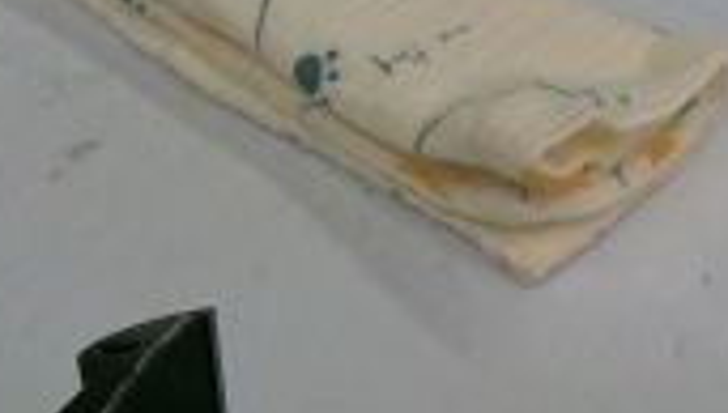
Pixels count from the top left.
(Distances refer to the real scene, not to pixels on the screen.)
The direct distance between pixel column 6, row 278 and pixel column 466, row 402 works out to 0.117 m.
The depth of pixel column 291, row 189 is 0.230 m.
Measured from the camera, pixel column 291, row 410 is 0.184 m away.
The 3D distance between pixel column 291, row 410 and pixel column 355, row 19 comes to 0.098 m.
